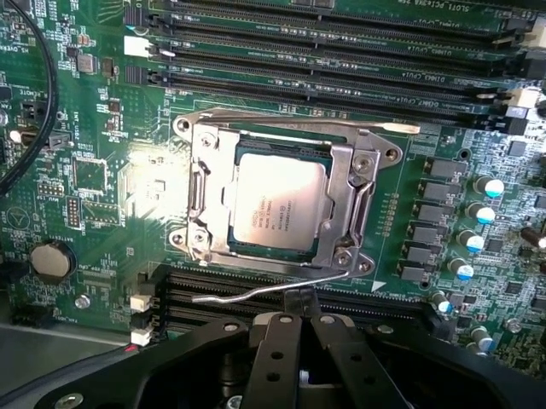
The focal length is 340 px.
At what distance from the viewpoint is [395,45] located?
13.3 cm

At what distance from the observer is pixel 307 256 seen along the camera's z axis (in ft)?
0.528

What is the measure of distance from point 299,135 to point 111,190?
9.4cm

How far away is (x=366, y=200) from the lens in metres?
0.151

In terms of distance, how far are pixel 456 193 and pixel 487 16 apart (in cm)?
7.2

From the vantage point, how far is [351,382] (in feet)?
0.241

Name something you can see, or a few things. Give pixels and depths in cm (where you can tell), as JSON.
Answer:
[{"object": "thin wire lever", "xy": [248, 294]}, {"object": "green motherboard", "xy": [103, 170], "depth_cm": 16.0}, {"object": "black cable", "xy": [51, 102]}, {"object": "cpu", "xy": [277, 202], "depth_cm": 15.0}]

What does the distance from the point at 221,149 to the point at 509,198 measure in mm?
132

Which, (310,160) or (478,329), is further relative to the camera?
(478,329)

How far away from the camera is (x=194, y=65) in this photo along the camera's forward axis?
14.0 cm

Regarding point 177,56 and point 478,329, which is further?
point 478,329

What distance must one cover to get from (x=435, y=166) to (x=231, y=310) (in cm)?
12.0

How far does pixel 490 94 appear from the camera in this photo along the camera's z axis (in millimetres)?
129

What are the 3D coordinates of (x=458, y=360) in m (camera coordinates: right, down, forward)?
(0.047, 0.038, 0.084)

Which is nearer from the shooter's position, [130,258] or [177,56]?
[177,56]

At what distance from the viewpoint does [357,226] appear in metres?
0.154

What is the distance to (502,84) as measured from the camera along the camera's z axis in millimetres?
135

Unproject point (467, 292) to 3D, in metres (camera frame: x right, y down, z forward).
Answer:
(0.097, 0.042, 0.167)
